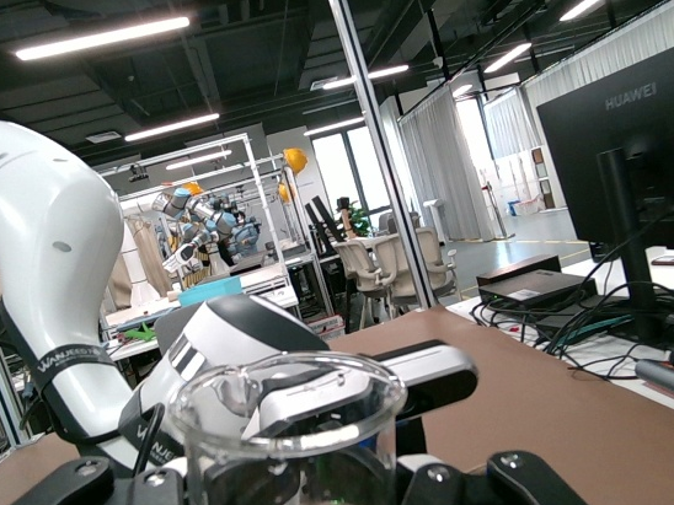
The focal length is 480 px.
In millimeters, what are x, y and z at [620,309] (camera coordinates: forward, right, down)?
(824, 498, 99)

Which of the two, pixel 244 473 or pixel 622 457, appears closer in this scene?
pixel 244 473

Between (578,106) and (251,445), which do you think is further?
(578,106)

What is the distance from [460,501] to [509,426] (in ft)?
2.008

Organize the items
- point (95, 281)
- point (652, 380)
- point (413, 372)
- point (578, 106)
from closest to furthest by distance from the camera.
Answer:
point (413, 372) → point (95, 281) → point (652, 380) → point (578, 106)

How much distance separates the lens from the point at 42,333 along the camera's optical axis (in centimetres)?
42.0

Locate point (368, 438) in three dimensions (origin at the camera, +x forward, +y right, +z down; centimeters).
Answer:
(10.3, 0.7, 4.0)

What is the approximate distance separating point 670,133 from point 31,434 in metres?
1.600

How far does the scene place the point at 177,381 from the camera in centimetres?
32.5

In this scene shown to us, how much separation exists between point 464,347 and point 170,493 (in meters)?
0.948

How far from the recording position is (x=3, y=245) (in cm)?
44.2

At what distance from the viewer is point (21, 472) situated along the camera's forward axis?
1.036 metres

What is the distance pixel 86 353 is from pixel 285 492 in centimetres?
38.3

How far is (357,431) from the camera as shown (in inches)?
3.99

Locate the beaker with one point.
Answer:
(285, 450)

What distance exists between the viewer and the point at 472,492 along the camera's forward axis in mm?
105

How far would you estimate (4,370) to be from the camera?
124.2 cm

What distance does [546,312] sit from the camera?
0.959m
